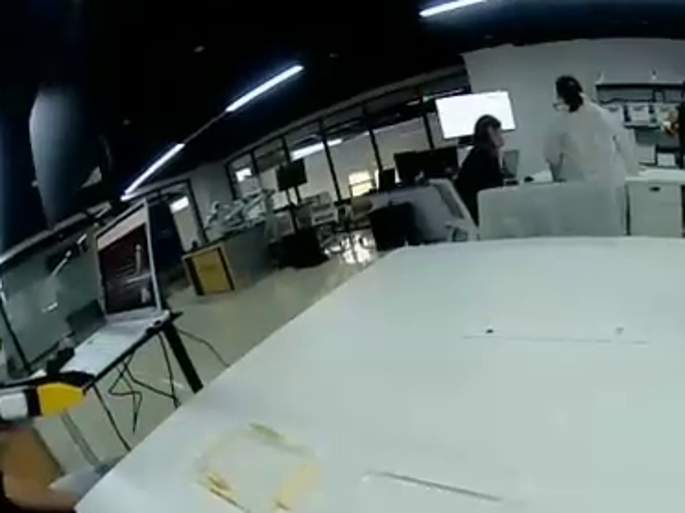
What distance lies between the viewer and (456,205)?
233.3 cm

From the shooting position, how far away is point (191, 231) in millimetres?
5646

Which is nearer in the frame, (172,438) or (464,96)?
(172,438)

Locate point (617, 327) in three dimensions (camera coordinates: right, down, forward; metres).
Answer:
(0.413, 0.089, 0.474)

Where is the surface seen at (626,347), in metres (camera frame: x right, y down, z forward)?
(0.386, 0.107, 0.417)

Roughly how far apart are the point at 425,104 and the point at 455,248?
4.602 meters

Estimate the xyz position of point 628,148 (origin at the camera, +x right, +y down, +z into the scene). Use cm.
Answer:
(183.1, -86.4, 204.1)

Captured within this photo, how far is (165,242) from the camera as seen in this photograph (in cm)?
528.4

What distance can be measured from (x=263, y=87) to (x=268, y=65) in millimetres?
289

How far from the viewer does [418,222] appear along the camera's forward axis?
4.611m

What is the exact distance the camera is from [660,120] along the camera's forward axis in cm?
325.8

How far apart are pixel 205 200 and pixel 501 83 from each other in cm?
445.5

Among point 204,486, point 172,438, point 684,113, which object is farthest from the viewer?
point 684,113

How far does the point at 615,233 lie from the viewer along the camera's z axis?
955 millimetres

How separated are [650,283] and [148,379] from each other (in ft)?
10.688

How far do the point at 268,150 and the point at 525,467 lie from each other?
6003mm

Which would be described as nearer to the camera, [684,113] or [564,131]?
[564,131]

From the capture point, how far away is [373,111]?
5436 mm

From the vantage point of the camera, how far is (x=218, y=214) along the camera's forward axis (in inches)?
207.94

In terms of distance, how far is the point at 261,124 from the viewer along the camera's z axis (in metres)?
5.707

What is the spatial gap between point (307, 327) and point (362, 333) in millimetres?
170

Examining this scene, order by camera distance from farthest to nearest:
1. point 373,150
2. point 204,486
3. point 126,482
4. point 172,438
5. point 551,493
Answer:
point 373,150, point 172,438, point 126,482, point 204,486, point 551,493

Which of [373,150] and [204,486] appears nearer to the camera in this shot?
[204,486]
